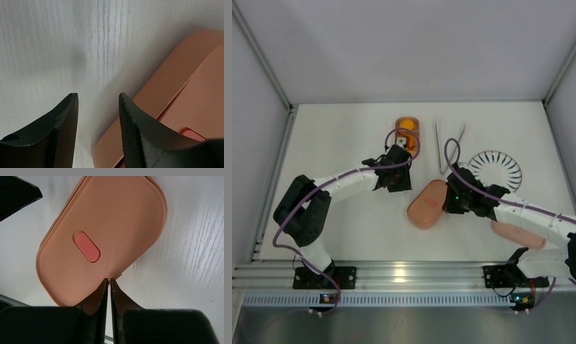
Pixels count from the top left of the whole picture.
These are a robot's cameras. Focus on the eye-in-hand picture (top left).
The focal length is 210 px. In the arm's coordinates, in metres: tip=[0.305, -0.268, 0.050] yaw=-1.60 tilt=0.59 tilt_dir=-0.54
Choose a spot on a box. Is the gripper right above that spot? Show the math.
Box: pixel (211, 81)
Spot straight below the gripper: (84, 78)
Error right in the picture ≈ 0.092 m
Error up in the picture ≈ 0.004 m
Picture right, in the arm's axes = (cos(yaw), sin(yaw)) = (cos(-1.60), sin(-1.60)) = (-0.029, -1.000)
Picture up, in the arm's axes = (-sin(yaw), cos(yaw)) = (1.000, -0.029)
Move = error right · picture right + error up · picture up = 0.092 · (-0.029, -1.000) + 0.004 · (1.000, -0.029) = (0.001, -0.092) m
Target = tip + move = (0.305, -0.268) + (0.001, -0.092) = (0.306, -0.360) m
Length of the move = √(0.001² + (-0.092)²) = 0.092 m
Lined up (within 0.02 m)? 0.092 ≥ 0.02, so no
